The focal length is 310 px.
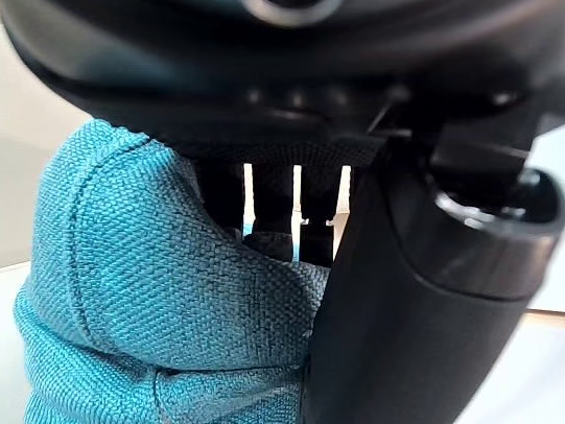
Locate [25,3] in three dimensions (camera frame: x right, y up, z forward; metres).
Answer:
(-0.033, 0.027, 0.044)

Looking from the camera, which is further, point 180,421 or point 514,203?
point 180,421

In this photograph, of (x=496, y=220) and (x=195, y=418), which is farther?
(x=195, y=418)

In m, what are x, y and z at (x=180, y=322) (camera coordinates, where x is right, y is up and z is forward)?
(-0.021, -0.023, 0.064)

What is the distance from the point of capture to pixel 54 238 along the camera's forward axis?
6.3 cm

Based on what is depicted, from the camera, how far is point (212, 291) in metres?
0.064

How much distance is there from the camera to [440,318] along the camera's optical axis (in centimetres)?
4.7

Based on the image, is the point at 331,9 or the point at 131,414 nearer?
the point at 331,9

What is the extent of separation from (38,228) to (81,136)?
2.1 centimetres

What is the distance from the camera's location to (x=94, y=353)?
0.230 feet

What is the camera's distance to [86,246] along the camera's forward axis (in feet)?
0.204

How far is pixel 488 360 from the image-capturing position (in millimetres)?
49

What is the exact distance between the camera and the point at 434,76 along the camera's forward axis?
0.155 feet

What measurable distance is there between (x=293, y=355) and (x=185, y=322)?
0.026 meters

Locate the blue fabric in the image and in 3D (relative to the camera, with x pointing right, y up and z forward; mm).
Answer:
(145, 318), at (-28, -22, 63)

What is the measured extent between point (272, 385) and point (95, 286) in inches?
1.77

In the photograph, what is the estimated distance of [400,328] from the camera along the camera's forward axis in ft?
0.165
